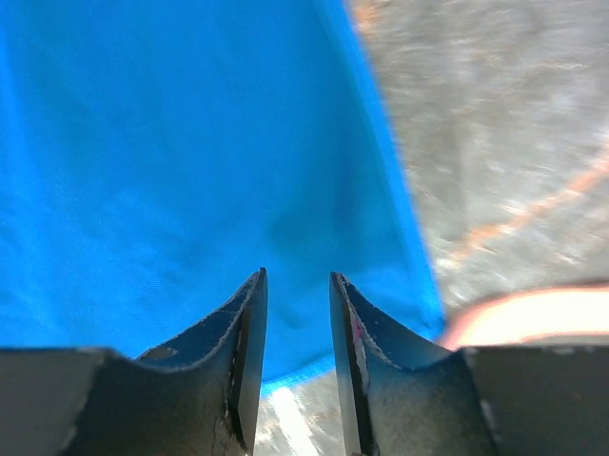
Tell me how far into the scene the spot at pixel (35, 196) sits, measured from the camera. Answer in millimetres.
163 mm
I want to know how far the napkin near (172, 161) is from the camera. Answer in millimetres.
155 mm
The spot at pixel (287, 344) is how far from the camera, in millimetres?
186 mm
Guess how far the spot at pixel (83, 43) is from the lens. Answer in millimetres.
139 mm
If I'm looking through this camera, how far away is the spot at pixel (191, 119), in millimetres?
148 mm
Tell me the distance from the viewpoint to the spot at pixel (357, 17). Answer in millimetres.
133 mm
